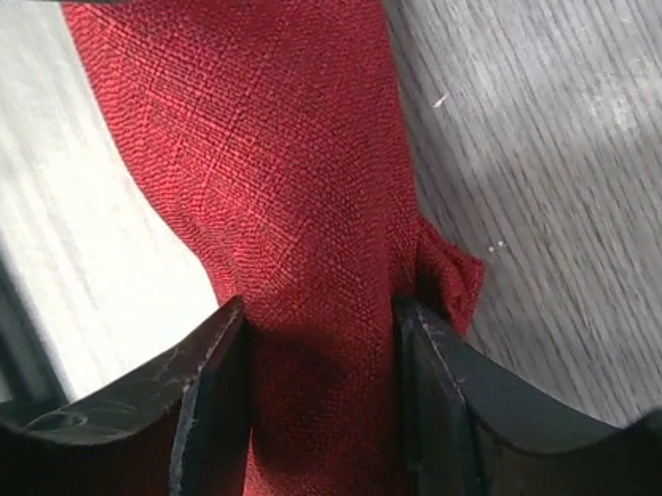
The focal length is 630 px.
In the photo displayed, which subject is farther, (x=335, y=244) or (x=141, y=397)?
(x=335, y=244)

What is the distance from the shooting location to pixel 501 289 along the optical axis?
14.0cm

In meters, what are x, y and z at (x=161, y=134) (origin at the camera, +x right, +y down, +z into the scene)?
(-0.032, -0.021, 0.118)

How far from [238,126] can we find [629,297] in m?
0.086

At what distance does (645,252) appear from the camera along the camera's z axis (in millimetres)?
124

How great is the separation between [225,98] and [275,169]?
0.051 ft

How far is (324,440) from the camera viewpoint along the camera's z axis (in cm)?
11.9

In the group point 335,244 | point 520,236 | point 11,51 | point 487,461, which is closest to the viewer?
point 487,461

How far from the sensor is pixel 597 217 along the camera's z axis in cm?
12.6

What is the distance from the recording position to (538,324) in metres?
0.138

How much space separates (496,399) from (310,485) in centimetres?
5.0

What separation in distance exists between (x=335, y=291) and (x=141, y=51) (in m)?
0.056

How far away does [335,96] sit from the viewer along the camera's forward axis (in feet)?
0.378

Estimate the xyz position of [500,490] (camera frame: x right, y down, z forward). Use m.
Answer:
(0.016, 0.024, 0.061)

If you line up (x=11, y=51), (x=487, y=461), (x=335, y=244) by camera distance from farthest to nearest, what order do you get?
(x=11, y=51)
(x=335, y=244)
(x=487, y=461)

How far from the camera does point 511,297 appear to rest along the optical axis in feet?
0.458

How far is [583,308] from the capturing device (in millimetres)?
132

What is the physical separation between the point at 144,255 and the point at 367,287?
10.0 cm

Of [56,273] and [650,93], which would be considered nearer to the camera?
[650,93]

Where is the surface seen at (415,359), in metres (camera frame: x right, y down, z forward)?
(0.017, 0.022, 0.124)

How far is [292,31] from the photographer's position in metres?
0.114

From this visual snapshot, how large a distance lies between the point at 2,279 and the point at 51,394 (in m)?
0.050

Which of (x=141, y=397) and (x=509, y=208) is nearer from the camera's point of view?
(x=141, y=397)
